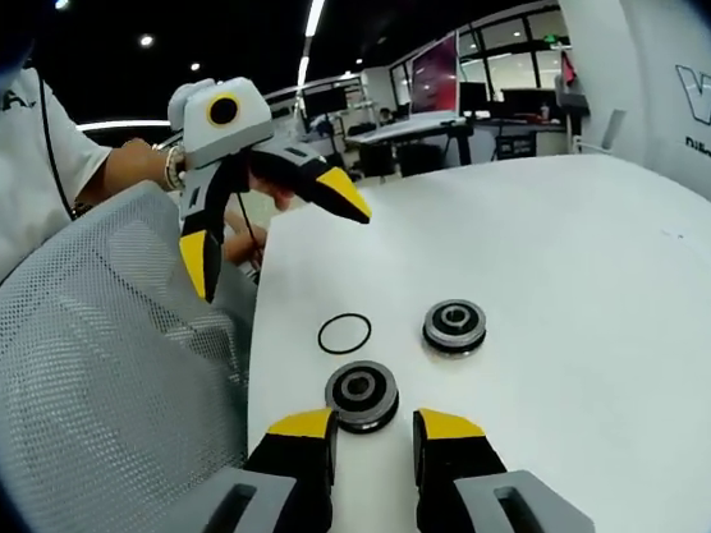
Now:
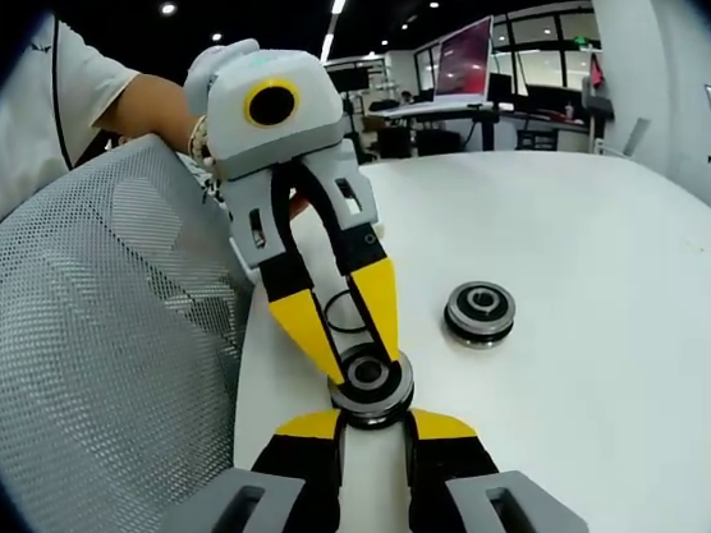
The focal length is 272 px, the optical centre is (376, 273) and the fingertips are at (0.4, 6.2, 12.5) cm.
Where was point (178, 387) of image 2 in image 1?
[192, 412]
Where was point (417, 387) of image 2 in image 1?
[402, 395]
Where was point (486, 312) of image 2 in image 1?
[459, 327]
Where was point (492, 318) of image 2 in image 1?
[465, 332]
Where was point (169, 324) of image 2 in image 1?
[180, 356]
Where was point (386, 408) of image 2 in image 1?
[376, 414]
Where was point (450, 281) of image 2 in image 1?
[427, 301]
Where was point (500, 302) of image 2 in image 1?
[471, 316]
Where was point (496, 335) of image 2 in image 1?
[471, 345]
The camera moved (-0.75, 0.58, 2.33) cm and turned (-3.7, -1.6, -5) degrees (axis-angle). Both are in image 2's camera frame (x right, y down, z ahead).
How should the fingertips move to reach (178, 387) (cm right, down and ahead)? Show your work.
In image 1: (192, 412)
Lens distortion: too large to triangulate
Depth by eye ≈ 13.3 cm
Right of the camera ≈ -13.1 cm
Down from the camera ≈ 7.6 cm
From the fingertips = (right, down, depth) - fingertips = (-13.1, 7.6, 13.3) - (0.4, 6.2, 12.5) = (-13.5, 1.4, 0.8) cm
Between the fingers? no
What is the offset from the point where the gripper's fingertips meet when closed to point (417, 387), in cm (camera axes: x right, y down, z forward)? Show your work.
In image 1: (402, 395)
Lens distortion: too large to triangulate
Depth by eye ≈ 13.2 cm
Right of the camera ≈ 2.2 cm
Down from the camera ≈ 6.0 cm
From the fingertips = (right, down, depth) - fingertips = (2.2, 6.0, 13.2) - (0.4, 6.2, 12.5) = (1.8, -0.2, 0.7) cm
Between the fingers? maybe
